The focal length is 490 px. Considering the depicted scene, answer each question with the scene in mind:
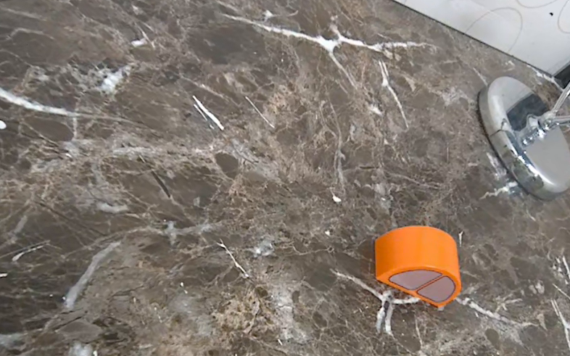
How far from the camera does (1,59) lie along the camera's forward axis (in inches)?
10.43

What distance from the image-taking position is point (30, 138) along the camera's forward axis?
250 mm

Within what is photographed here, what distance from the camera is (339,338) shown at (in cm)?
28.8

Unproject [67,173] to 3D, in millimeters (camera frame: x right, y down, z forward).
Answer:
(-108, 0, 250)

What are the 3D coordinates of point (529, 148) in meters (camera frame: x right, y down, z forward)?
(0.266, -0.027, 0.532)

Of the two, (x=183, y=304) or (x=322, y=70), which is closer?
(x=183, y=304)

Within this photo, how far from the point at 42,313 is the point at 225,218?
4.39 inches

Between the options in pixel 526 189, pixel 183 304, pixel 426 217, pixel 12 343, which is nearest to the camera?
pixel 12 343

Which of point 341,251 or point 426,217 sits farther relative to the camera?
point 426,217

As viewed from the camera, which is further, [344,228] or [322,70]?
[322,70]

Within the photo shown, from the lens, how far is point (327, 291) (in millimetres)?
302

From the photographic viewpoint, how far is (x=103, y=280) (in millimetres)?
231

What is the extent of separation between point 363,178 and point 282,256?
0.371 ft

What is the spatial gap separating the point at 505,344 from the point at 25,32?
38.7 cm

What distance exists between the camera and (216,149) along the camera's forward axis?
31.2 cm

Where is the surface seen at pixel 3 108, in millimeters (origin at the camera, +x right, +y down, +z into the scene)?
(-136, -29, 251)

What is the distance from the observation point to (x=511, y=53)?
2.459 ft

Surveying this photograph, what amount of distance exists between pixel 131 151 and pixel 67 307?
0.302 feet

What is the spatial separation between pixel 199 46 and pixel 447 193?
24.0 centimetres

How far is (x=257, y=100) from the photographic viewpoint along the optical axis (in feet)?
1.172

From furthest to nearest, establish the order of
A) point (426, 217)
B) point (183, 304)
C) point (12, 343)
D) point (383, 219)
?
1. point (426, 217)
2. point (383, 219)
3. point (183, 304)
4. point (12, 343)

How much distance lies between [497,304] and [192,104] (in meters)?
0.288

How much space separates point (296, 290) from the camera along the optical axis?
0.950 ft
